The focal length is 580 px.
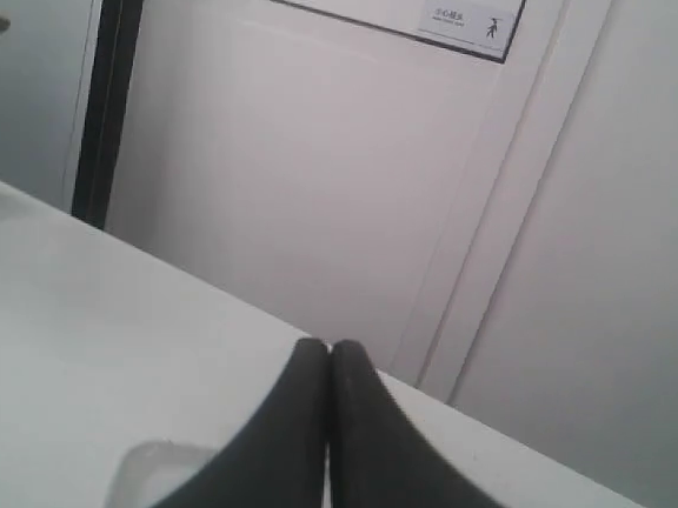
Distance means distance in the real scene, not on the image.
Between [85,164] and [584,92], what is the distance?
0.978 metres

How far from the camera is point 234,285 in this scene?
4.080 feet

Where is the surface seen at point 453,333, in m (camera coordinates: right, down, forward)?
(0.209, 0.144, 1.071)

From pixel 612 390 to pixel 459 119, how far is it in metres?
0.510

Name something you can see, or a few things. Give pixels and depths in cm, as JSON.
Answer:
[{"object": "tray", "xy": [144, 479], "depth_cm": 42.7}]

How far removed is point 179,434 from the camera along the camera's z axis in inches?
18.96

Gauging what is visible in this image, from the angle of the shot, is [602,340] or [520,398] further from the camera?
[520,398]

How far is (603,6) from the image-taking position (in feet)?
2.832

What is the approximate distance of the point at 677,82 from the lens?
84.8cm

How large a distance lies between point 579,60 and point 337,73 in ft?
1.329

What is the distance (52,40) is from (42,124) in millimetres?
172

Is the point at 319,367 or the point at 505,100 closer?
the point at 319,367

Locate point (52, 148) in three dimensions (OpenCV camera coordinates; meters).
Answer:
(-0.601, -0.221, 1.208)

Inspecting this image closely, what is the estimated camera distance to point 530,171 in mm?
955

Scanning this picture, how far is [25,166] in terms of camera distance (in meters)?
1.248

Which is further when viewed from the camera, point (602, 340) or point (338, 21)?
point (338, 21)

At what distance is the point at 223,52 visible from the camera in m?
1.130

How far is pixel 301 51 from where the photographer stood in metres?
1.066
